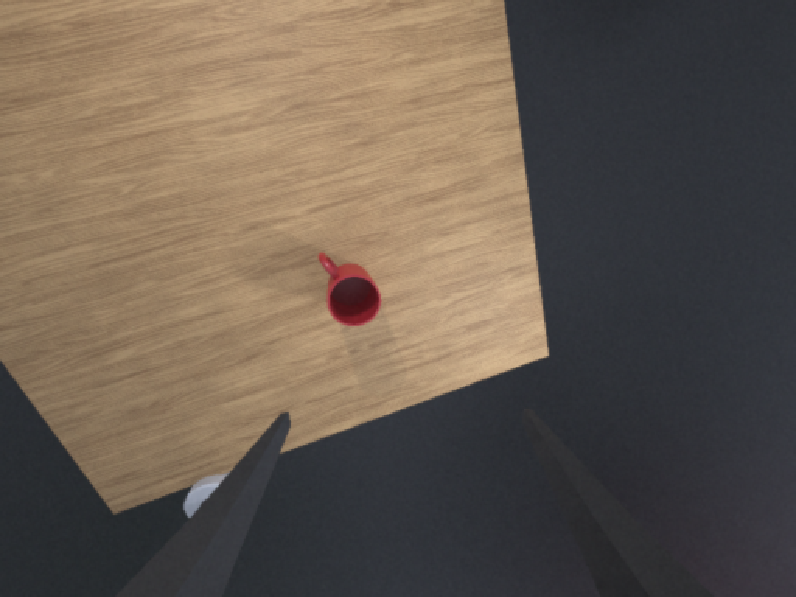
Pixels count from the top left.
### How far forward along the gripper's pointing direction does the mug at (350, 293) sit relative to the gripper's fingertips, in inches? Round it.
Still 14 in.

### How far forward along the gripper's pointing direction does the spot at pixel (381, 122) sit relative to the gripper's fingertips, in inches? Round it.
Still 16 in.

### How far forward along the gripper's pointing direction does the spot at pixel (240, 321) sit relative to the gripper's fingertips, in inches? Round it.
Still 13 in.

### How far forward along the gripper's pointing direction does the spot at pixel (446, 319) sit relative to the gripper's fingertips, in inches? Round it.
Still 16 in.

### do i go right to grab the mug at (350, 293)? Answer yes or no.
No.

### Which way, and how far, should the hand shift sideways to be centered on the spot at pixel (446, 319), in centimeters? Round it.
Close to 8 cm right.

